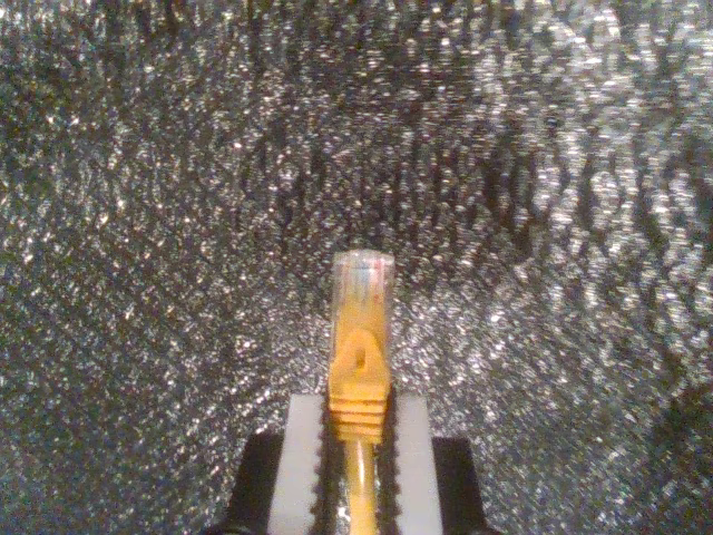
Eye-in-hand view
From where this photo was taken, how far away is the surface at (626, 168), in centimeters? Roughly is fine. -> around 22 cm
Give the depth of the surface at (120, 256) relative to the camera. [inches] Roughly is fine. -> around 9 in
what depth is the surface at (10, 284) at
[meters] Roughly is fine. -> around 0.23 m
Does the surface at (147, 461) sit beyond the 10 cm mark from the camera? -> yes
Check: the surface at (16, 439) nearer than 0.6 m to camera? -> yes
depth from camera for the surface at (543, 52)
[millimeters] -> around 212 mm
